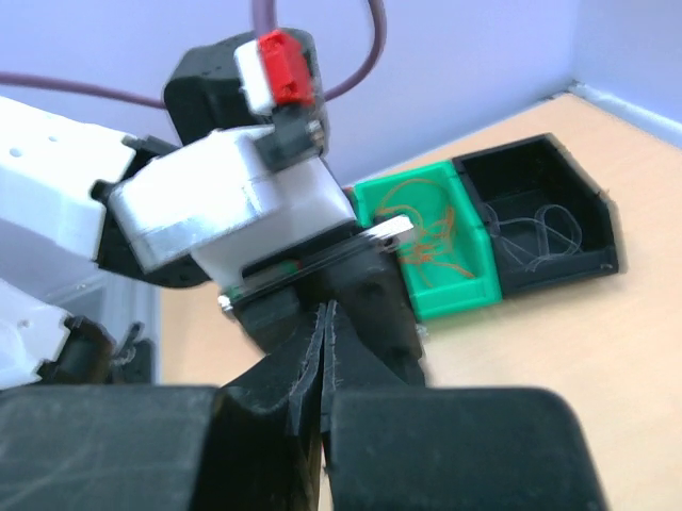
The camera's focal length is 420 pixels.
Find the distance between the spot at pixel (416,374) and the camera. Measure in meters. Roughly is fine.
0.17m
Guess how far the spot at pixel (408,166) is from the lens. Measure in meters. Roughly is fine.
0.66m
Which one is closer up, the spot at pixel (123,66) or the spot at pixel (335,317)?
the spot at pixel (335,317)
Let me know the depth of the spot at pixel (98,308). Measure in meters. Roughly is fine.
0.62m
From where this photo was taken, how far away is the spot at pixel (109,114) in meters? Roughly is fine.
0.54m
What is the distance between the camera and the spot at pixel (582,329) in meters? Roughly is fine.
0.40m
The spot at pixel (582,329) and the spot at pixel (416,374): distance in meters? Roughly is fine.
0.31m
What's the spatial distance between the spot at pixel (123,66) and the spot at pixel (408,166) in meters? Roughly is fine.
0.41m
